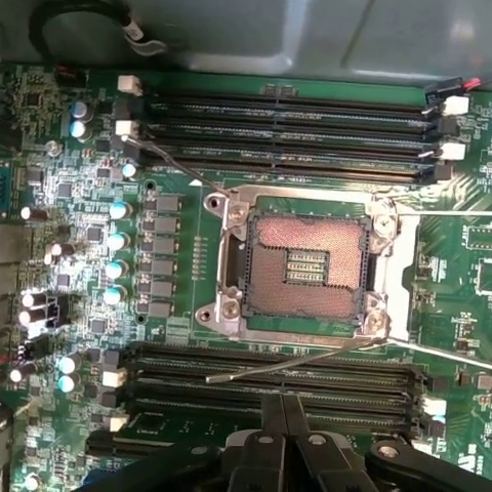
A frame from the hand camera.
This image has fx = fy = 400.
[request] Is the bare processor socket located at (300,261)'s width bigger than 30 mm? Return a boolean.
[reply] True
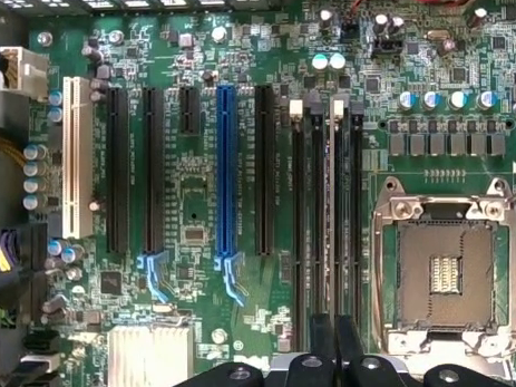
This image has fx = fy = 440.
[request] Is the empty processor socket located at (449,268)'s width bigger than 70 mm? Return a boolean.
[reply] False
